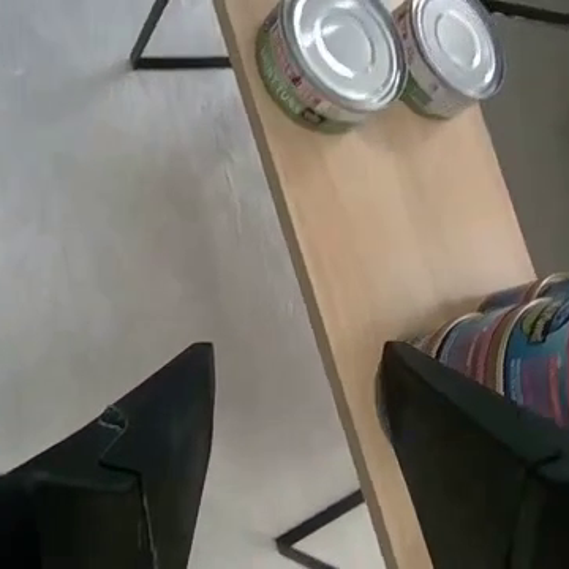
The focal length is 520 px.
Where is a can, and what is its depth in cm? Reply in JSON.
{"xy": [329, 41], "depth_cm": 27.9}
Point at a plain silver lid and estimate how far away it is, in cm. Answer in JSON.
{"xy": [465, 57], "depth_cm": 33.4}
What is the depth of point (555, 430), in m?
0.068
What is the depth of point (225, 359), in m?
0.414
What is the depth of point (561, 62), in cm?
241.5
